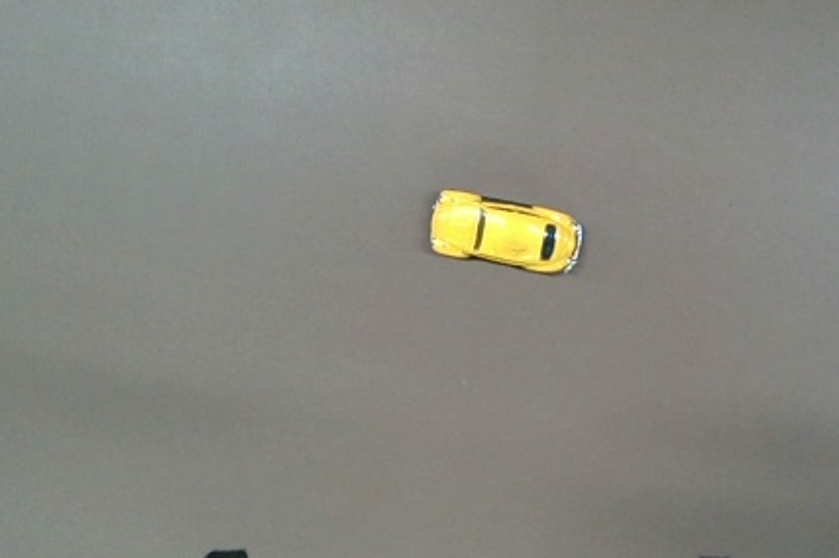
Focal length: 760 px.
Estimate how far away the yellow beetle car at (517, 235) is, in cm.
54.2
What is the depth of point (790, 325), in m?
0.573
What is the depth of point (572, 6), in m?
0.547
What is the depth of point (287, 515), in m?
0.607
